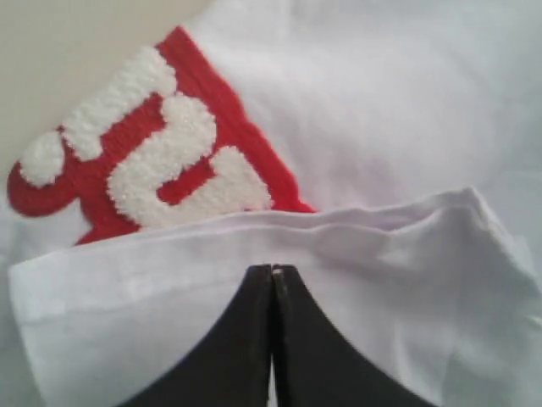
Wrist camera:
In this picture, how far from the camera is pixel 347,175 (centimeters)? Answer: 17.8 cm
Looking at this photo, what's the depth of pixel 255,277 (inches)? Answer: 4.1 in
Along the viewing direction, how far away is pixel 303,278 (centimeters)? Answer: 17.6 cm
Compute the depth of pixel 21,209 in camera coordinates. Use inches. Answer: 7.0 in
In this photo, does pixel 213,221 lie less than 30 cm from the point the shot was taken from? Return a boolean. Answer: True
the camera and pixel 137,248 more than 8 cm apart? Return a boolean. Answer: True
